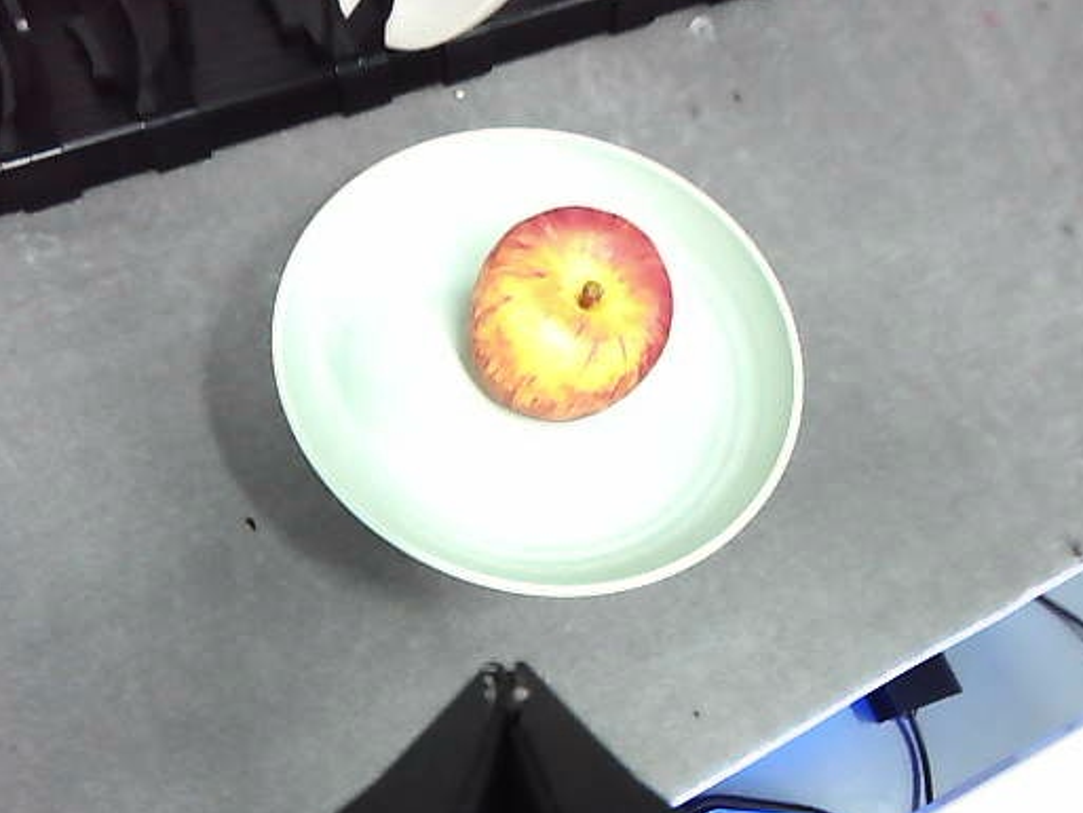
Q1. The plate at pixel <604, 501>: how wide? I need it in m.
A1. 0.199

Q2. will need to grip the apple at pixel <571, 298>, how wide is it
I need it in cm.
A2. 7.1

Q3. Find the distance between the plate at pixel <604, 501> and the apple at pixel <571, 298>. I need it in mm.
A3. 77

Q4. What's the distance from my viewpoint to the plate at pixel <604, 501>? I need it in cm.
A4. 35.8

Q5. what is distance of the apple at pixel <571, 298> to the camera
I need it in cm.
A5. 33.1

